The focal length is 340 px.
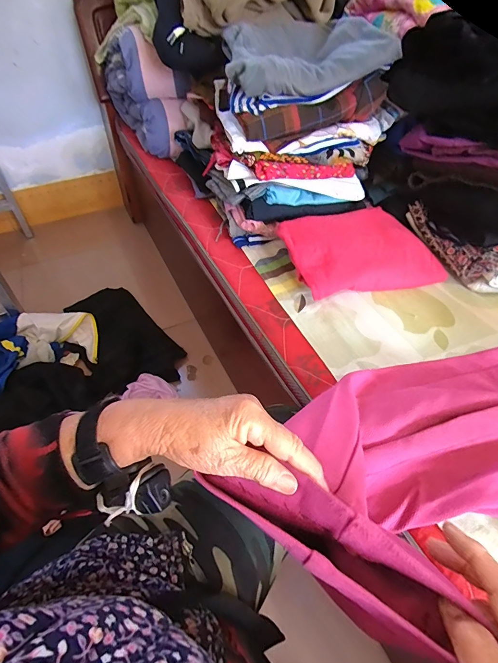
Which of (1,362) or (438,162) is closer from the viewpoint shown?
(438,162)

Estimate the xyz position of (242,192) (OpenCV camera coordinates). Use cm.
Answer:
(-1.4, -25.8, 62.9)

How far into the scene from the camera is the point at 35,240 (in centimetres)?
149.9

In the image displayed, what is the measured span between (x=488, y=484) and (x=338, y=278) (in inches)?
12.24

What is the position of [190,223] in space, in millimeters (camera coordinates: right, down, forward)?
(-130, -237, 741)

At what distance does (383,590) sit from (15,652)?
232mm

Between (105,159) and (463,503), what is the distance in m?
1.732

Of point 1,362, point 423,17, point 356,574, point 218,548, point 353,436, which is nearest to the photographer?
point 356,574

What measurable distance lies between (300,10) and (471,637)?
3.263 ft

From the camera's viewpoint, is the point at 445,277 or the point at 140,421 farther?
the point at 445,277

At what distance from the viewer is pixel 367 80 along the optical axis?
1.919ft

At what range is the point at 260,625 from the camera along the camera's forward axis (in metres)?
0.396

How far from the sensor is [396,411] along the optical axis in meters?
0.390

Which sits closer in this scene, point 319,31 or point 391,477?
point 391,477

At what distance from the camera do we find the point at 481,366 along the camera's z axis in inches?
18.27

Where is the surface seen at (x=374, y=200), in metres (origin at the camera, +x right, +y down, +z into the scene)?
(0.261, -0.277, 0.733)

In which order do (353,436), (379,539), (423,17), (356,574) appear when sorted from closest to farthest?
(379,539) → (356,574) → (353,436) → (423,17)

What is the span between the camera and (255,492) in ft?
0.927

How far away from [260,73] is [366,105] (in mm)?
207

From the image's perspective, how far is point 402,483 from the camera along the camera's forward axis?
377mm

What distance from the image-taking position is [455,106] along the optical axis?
534 mm

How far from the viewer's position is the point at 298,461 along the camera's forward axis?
0.267m

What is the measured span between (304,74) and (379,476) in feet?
1.954
